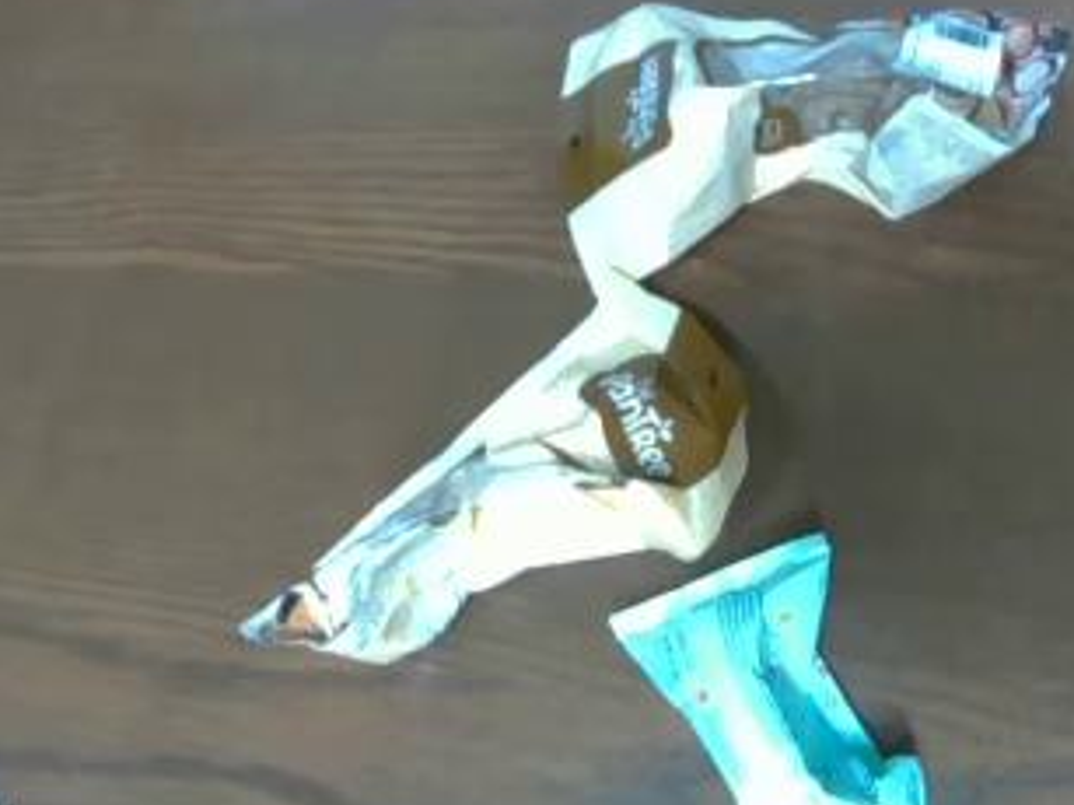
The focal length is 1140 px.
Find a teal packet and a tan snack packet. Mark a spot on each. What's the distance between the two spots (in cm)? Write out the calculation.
Teal packet: pixel (718, 638), depth ≈ 39.5 cm
Tan snack packet: pixel (718, 110), depth ≈ 46.4 cm
Gap across the image ≈ 20.2 cm
Depth gap = 46.4 − 39.5 = 6.9 cm
Straight-line distance = √(gap across the image² + depth gap²) = √(20.2² + 6.9²) = 21.3 cm
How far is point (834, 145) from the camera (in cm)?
48.0
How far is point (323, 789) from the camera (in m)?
0.462
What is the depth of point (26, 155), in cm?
63.7
